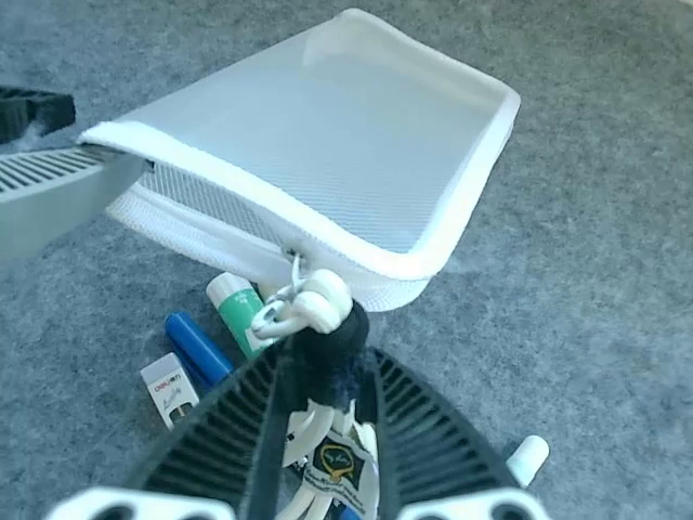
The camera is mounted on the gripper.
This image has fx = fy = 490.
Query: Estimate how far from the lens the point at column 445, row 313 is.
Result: About 24.4 centimeters.
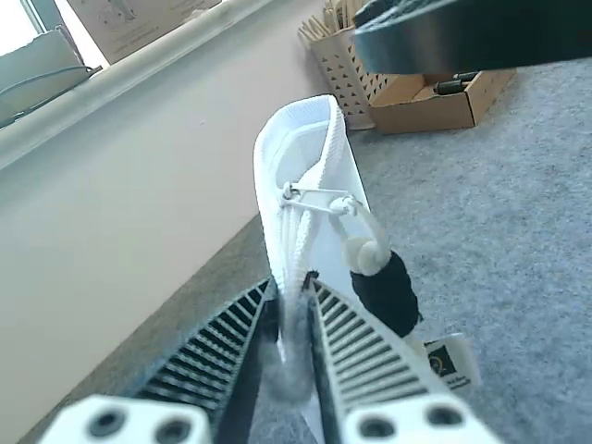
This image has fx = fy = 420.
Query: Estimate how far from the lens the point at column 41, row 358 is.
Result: About 47.5 centimeters.
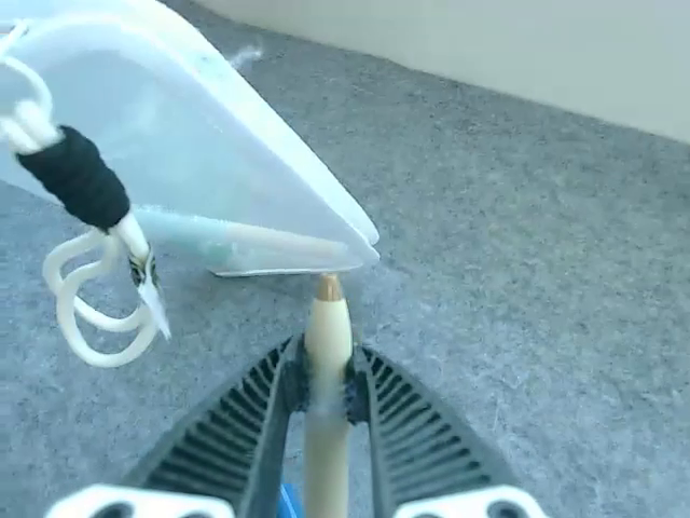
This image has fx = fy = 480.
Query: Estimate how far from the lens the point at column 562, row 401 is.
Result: About 26.0 centimeters.
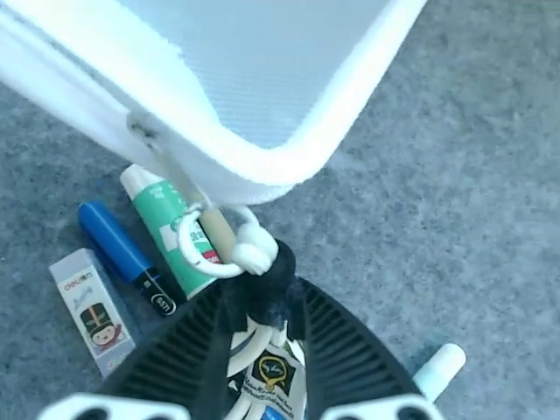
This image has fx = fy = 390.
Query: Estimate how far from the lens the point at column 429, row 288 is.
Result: About 18.4 centimeters.
